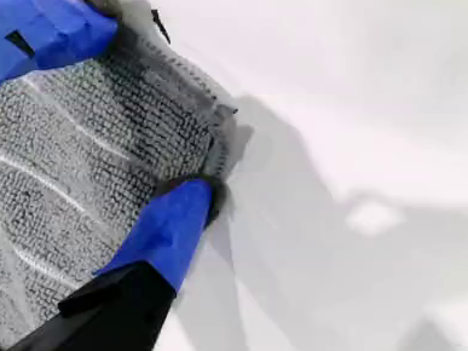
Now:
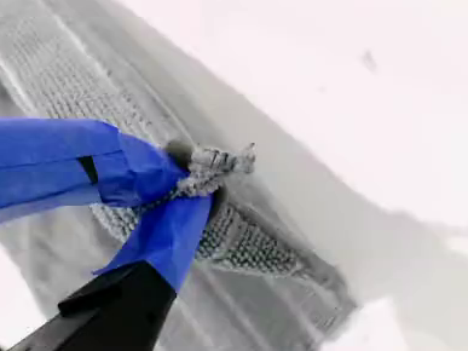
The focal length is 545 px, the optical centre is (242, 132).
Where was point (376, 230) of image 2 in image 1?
hidden
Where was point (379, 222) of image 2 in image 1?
hidden
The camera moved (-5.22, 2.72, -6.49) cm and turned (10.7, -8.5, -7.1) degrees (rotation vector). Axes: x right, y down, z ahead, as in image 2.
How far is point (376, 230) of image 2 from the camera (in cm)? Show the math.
Match in image 1: hidden, so can't triangulate
Depth by eye ~ 19.8 cm
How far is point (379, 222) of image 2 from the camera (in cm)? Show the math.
Match in image 1: hidden, so can't triangulate
Depth by eye ~ 19.7 cm
